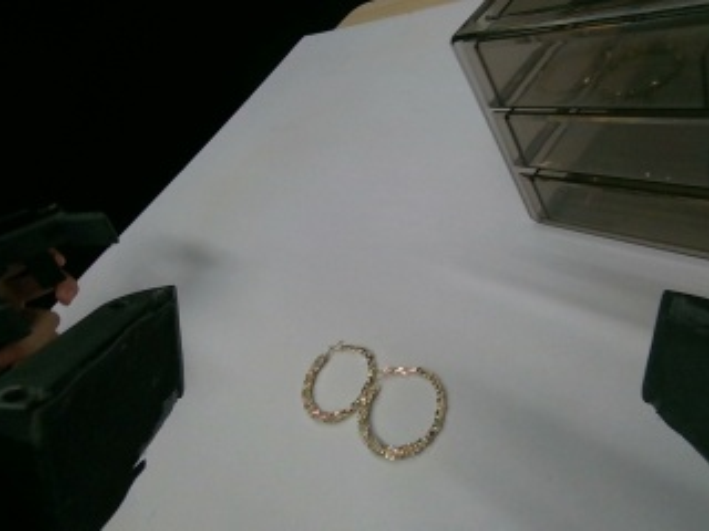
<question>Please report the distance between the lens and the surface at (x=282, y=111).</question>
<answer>Approximately 0.536 metres</answer>
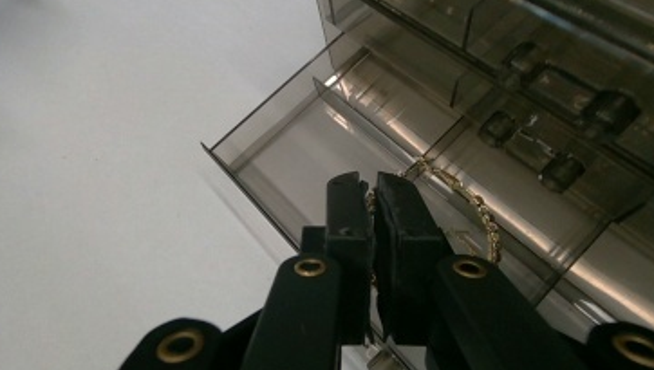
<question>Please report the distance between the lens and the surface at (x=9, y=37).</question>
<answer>Approximately 0.296 metres</answer>
